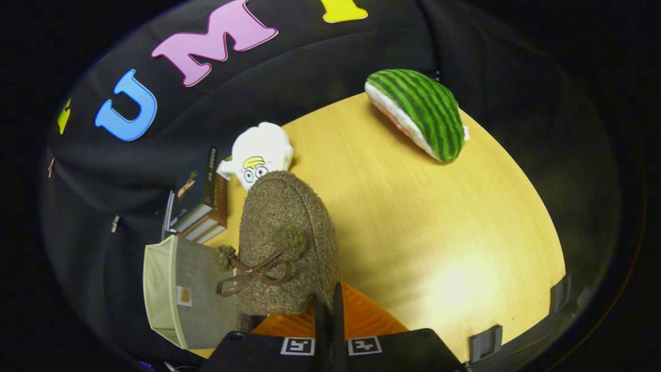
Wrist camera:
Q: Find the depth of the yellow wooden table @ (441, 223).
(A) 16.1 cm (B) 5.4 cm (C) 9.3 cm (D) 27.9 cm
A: D
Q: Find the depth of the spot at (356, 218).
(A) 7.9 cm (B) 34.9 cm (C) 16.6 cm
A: B
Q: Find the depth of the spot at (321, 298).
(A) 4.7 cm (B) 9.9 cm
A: B
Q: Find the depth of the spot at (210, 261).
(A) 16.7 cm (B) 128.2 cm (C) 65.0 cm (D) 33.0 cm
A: D
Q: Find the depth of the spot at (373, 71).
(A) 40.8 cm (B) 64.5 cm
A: B
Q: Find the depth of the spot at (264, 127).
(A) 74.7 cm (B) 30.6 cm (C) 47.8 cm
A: C
